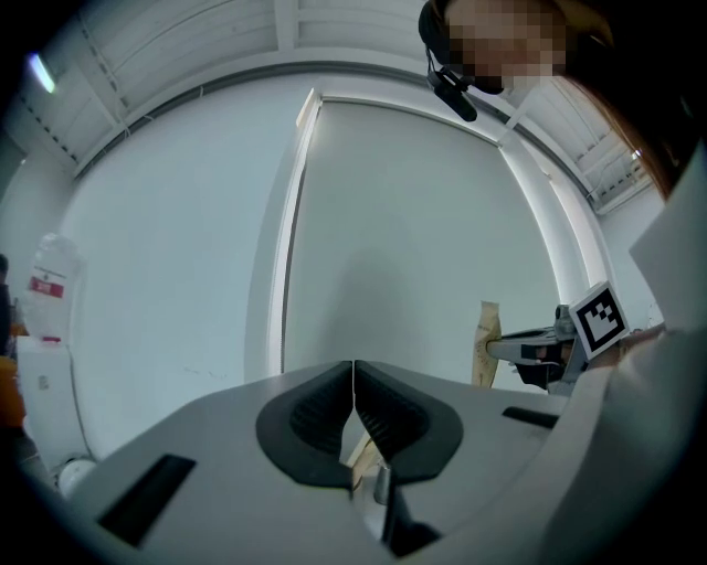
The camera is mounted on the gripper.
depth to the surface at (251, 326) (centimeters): 31.4
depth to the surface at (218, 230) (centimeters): 33.4
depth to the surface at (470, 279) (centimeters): 56.4
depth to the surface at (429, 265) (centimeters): 55.7
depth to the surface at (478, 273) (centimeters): 57.8
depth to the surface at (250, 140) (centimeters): 42.6
